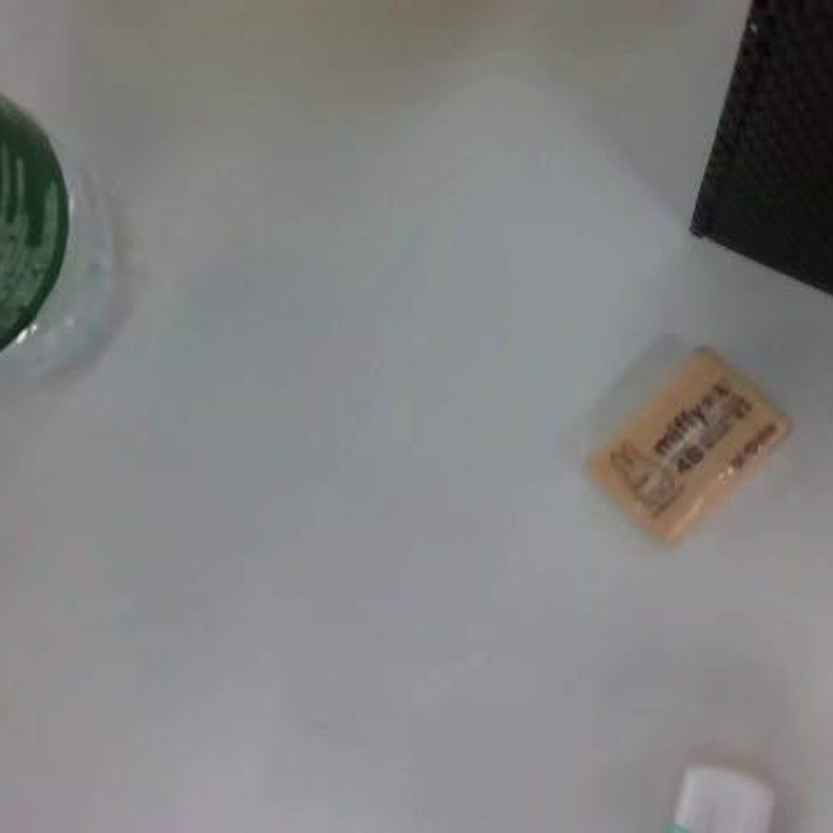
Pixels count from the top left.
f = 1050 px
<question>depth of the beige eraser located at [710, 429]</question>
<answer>Its depth is about 194 millimeters.</answer>
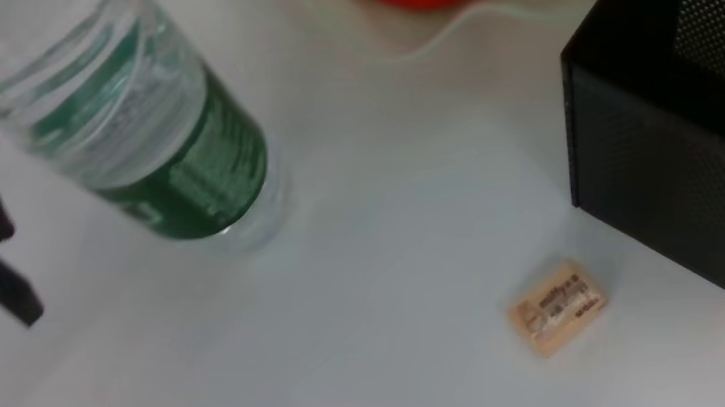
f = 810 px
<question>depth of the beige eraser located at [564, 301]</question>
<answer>Its depth is about 299 millimeters.</answer>
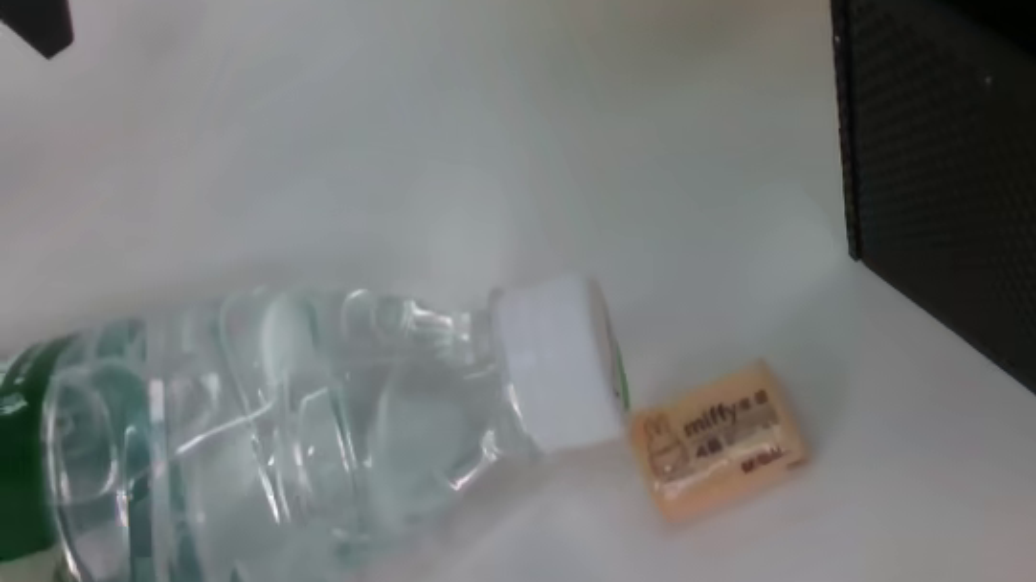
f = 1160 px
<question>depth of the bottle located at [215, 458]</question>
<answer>Its depth is about 199 millimeters.</answer>
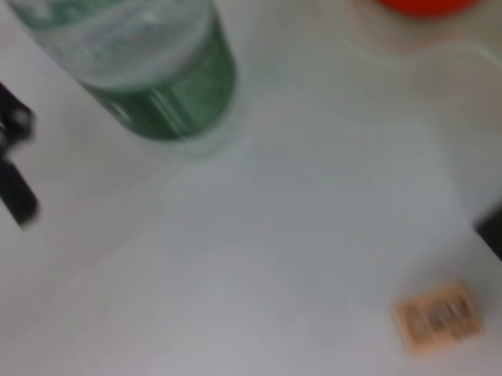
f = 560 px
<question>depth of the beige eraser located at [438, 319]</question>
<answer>Its depth is about 232 millimeters.</answer>
